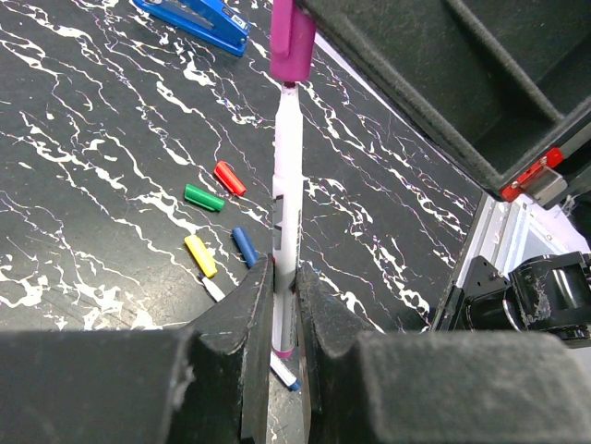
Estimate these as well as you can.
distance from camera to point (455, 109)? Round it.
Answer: approximately 10 centimeters
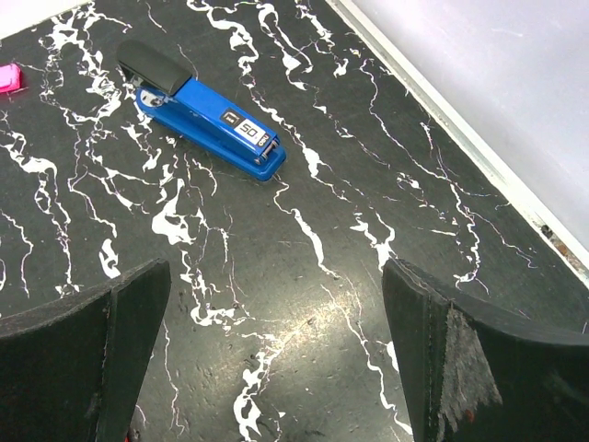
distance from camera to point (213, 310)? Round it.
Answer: approximately 26 centimeters
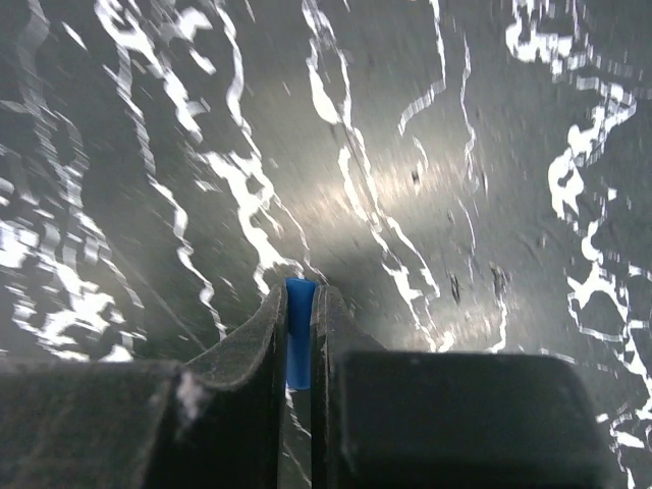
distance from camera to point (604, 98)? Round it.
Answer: approximately 19 centimeters
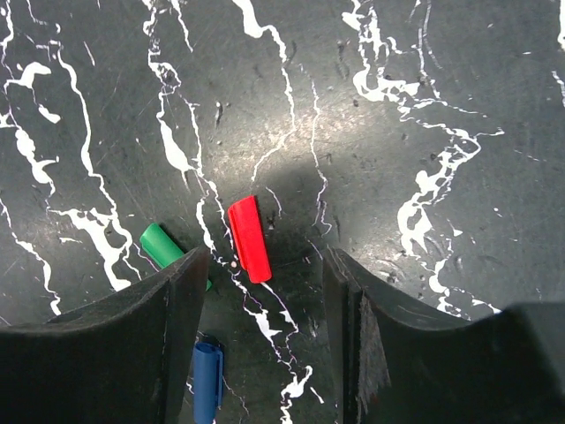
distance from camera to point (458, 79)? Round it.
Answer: approximately 17 centimeters
